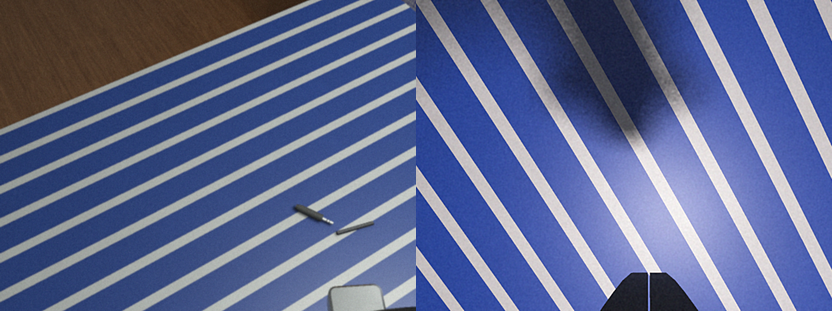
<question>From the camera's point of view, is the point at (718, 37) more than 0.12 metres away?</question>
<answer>yep</answer>
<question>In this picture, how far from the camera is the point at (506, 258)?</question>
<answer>0.268 metres</answer>
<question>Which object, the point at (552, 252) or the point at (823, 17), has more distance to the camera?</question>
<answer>the point at (552, 252)</answer>
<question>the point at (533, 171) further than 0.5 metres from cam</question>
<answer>nope</answer>
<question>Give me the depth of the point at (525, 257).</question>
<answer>0.266 metres</answer>
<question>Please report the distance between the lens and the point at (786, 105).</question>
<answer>0.226 metres</answer>
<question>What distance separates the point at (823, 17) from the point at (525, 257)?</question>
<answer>0.316 metres</answer>
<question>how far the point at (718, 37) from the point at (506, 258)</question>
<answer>0.260 metres</answer>
